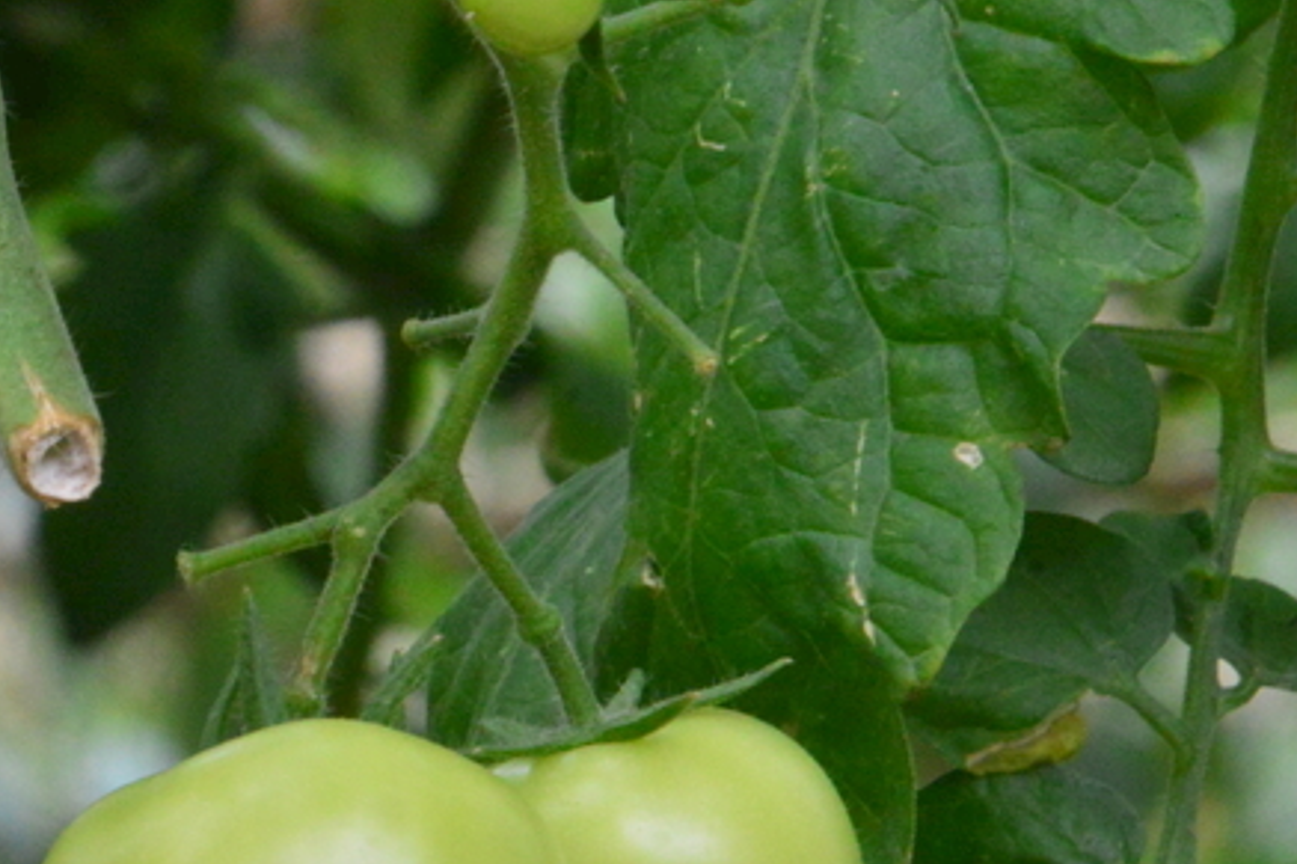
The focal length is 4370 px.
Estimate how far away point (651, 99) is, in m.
0.47
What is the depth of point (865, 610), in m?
0.46
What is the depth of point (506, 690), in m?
0.52
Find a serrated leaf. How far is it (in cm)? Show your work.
Location: (868, 304)
Endpoints: (776, 657), (939, 7)
Apparent size = sqrt((939 - 776)^2 + (657 - 7)^2) = 670 px
True size ≈ 7.1 cm
Distance = focal length * true size / apparent size = 4370 * 7.1 / 670 = 46.3 cm
